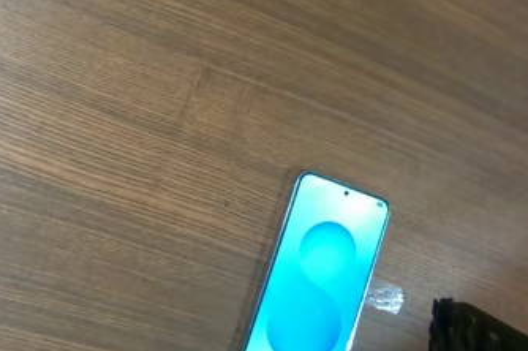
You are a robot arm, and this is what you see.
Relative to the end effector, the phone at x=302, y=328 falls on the right.
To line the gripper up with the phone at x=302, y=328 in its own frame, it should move 7 centimeters to the right and 18 centimeters down.
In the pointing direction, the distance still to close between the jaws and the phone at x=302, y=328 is 17 centimeters.
